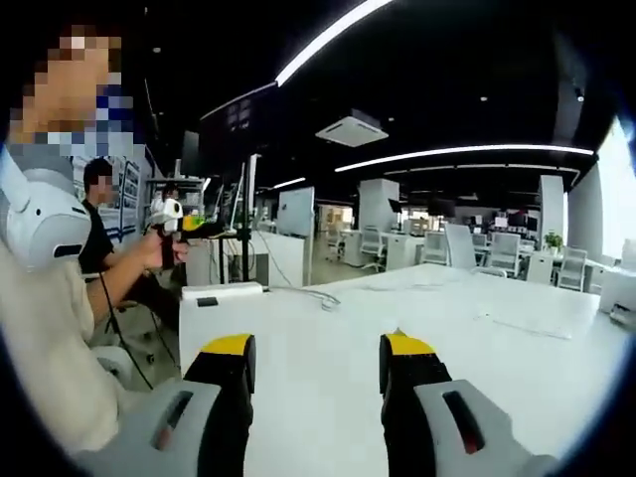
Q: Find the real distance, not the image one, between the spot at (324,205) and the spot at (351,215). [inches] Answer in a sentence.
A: The actual distance between the spot at (324,205) and the spot at (351,215) is close to 28.7 in.
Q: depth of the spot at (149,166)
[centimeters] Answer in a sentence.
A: Measured from the camera, the spot at (149,166) is 366.0 cm away.
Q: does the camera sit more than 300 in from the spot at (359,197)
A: No
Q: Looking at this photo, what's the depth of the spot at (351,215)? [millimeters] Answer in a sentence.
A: The distance from the camera to the spot at (351,215) is 5157 mm.
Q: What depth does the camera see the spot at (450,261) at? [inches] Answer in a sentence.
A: Measured from the camera, the spot at (450,261) is 45.5 in away.
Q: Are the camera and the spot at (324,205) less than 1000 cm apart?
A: Yes
